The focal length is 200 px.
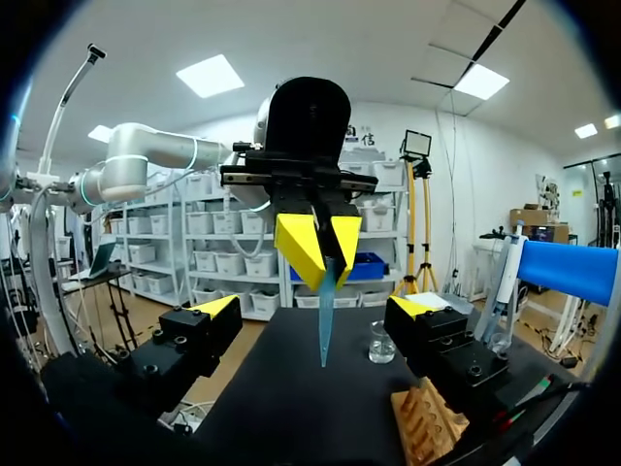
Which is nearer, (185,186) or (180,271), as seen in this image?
(185,186)

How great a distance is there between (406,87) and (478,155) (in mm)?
1484

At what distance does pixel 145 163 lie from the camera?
0.352 meters

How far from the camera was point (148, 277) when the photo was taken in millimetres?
2140

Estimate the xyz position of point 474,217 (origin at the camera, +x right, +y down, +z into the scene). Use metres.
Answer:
(2.200, -0.116, 2.175)

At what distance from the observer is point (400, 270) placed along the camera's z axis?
2.094 meters

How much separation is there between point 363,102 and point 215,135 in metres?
2.089

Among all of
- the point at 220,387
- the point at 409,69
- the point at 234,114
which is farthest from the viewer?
the point at 234,114

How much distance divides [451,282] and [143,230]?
14.178ft

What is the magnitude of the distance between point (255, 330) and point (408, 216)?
1827 millimetres

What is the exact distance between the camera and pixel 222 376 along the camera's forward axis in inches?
41.83

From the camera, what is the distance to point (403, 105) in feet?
7.357

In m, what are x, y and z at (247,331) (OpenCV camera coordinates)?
(-0.663, 1.045, 1.770)

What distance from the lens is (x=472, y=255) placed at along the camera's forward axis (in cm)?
217.7

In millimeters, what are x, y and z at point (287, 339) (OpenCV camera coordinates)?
(-72, 302, 486)

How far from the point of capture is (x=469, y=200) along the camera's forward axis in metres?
2.182

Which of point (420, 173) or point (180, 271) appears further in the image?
point (180, 271)

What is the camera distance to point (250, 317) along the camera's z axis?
1933mm

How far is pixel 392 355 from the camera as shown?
360 mm

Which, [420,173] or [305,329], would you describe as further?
[420,173]

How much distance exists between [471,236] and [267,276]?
261.4 centimetres

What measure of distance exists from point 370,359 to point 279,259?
155.5 cm

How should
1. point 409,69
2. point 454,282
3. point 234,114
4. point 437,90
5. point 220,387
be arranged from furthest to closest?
point 234,114, point 454,282, point 437,90, point 409,69, point 220,387
